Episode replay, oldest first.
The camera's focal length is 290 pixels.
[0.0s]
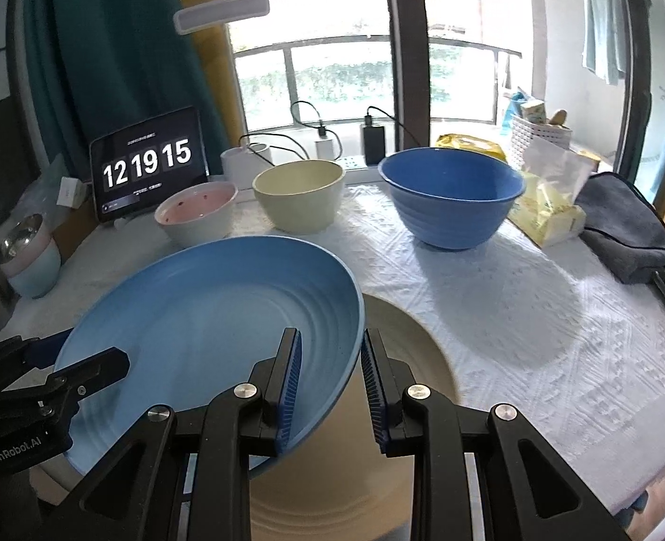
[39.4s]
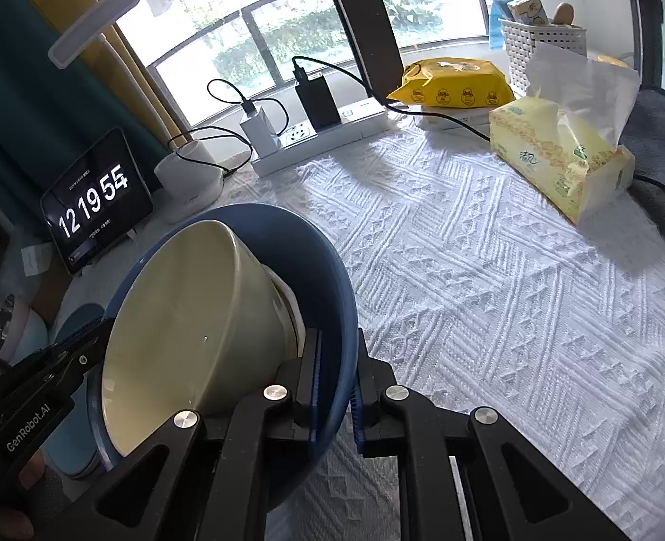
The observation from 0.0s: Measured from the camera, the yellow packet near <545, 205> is 10.9 in away.
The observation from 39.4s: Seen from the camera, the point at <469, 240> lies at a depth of 7.7 in.
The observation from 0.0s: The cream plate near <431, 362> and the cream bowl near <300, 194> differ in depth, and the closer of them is the cream plate.
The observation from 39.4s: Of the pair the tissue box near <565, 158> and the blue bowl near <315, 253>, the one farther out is the tissue box.
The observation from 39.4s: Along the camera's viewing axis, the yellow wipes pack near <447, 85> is 10.1 in out.
